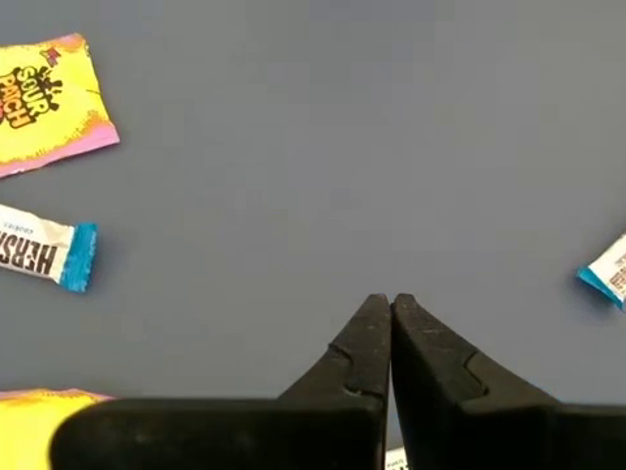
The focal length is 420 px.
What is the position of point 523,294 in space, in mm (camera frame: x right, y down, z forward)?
(123, 35, 235)

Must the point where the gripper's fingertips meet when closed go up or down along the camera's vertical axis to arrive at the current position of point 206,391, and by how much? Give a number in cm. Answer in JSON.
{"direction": "down", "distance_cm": 5.5}

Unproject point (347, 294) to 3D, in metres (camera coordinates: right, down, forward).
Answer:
(0.019, 0.032, 0.227)

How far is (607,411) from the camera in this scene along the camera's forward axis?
32 millimetres

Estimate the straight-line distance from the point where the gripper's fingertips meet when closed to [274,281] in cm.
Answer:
12.6

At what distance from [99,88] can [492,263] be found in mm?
255

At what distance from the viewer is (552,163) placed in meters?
0.272

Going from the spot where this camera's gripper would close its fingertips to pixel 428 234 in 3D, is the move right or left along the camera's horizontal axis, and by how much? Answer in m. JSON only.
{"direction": "right", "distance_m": 0.048}

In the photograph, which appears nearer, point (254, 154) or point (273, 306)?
point (273, 306)

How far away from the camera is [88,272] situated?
0.213 meters

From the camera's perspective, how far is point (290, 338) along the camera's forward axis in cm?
21.6

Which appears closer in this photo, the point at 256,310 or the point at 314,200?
the point at 256,310

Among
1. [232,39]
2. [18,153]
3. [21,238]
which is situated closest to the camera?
[21,238]

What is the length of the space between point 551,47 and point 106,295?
350 millimetres

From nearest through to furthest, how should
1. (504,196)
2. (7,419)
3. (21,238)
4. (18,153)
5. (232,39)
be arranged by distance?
(7,419), (21,238), (18,153), (504,196), (232,39)

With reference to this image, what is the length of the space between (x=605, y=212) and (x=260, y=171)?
0.226m

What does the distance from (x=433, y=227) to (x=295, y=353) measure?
0.108 m

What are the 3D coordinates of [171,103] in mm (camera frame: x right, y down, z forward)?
(-84, -79, 262)

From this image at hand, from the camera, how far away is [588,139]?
283 mm

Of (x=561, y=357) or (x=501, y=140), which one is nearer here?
(x=561, y=357)

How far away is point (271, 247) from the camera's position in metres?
0.234

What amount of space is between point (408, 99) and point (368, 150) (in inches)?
2.04

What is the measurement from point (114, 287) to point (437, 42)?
0.875 feet

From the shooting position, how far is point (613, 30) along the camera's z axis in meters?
0.326

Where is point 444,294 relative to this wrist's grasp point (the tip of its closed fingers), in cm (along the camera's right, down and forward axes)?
(5.3, 1.4, 12.4)

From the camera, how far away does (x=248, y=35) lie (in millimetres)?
287

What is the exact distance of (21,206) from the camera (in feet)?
0.755
